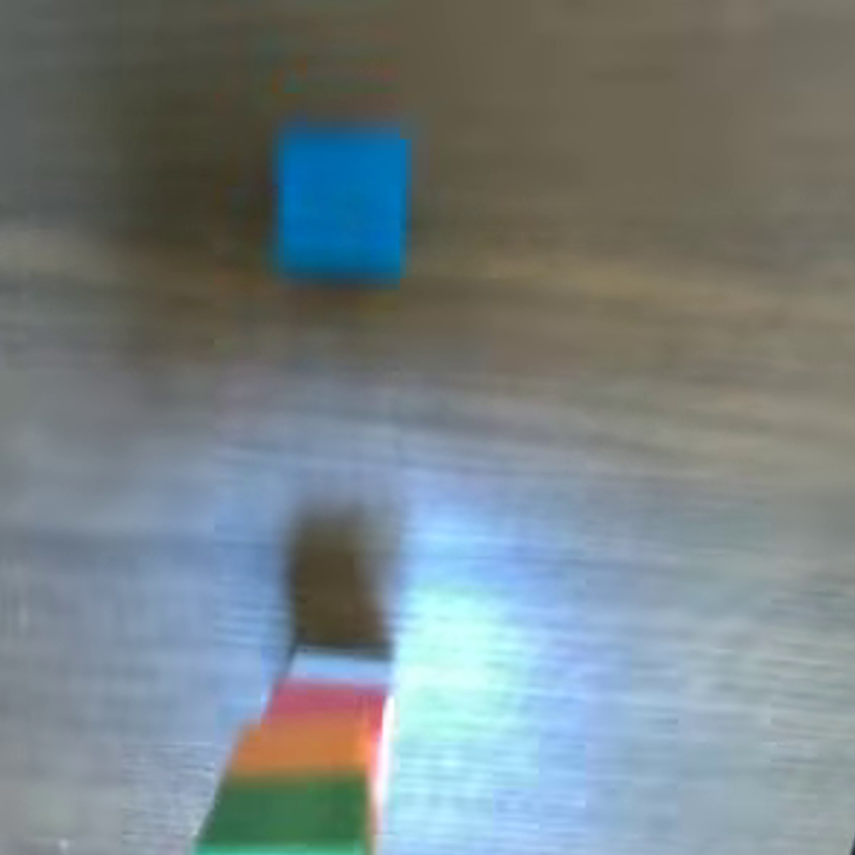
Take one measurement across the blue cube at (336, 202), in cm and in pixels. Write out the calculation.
Actual size: about 2.9 cm
Opposite edges: (273, 202), (410, 202)
Size in the image = 410 - 273 = 137 px
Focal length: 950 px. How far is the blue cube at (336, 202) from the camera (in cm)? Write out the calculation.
Depth = focal length * actual size / size in the image = 950 * 2.9 / 137 = 20.1 cm
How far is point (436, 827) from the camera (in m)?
0.26
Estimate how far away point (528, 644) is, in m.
0.24
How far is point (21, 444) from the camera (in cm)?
23.3
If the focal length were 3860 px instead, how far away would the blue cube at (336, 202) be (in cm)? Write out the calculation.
Depth = focal length * actual size / size in the image = 3860 * 2.9 / 137 = 81.7 cm
